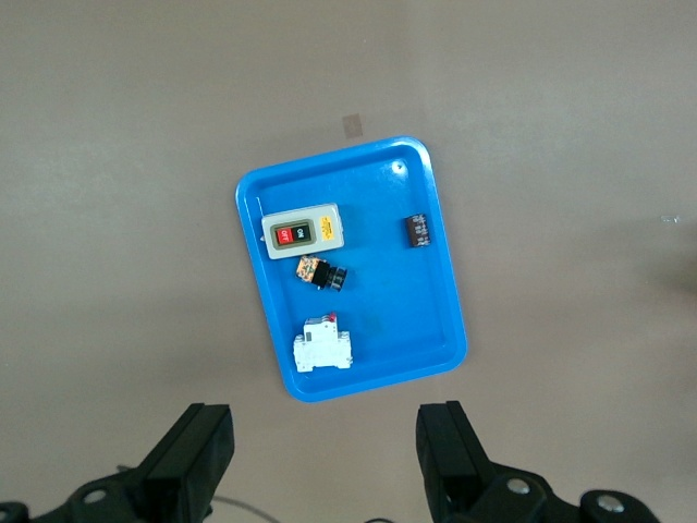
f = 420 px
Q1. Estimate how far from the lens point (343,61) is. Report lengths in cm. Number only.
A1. 56

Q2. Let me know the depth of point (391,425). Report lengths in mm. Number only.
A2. 640

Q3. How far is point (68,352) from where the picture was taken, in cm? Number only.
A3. 61

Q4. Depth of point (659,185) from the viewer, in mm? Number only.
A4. 597

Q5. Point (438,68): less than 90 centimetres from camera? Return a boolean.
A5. true

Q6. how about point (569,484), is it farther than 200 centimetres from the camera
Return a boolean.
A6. false

